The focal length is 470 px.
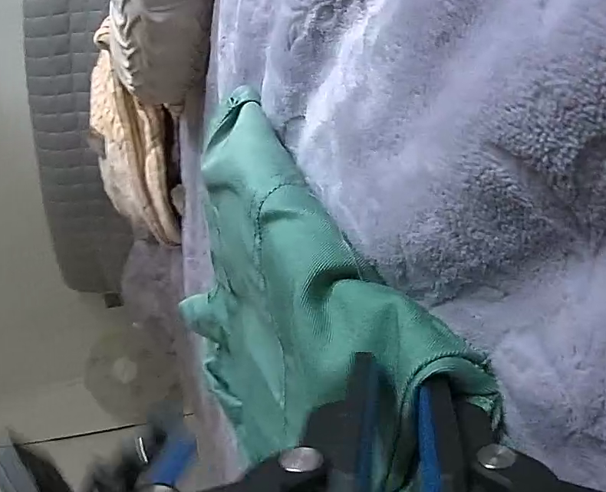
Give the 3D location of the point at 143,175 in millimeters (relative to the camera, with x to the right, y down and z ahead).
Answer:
(-280, -119, 783)

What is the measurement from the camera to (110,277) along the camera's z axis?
6.287ft

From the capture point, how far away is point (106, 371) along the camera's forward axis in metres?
2.209

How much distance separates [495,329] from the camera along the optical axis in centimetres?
9.8

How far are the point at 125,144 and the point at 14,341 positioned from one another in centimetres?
193.8

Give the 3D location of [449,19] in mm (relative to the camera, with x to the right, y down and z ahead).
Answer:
(29, -48, 88)

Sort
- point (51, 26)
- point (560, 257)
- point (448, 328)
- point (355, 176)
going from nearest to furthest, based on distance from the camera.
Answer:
point (560, 257) → point (448, 328) → point (355, 176) → point (51, 26)

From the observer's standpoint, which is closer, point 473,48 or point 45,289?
point 473,48

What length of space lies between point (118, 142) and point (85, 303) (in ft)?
4.903

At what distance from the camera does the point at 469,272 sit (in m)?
0.101

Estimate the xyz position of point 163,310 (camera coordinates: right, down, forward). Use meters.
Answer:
(-0.477, 0.215, 1.543)

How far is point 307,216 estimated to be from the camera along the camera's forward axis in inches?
6.13

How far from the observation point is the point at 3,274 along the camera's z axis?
1867 millimetres

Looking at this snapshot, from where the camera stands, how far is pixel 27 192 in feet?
5.442

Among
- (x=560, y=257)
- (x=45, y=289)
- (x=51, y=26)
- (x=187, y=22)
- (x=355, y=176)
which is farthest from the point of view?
(x=45, y=289)

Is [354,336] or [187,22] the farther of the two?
[187,22]

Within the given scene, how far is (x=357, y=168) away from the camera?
0.463 feet

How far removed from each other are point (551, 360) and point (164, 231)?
2.675 feet

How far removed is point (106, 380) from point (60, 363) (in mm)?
312

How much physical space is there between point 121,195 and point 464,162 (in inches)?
35.52

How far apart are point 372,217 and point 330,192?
0.030m

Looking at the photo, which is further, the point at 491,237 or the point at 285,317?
the point at 285,317

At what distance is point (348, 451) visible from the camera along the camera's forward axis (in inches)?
3.36
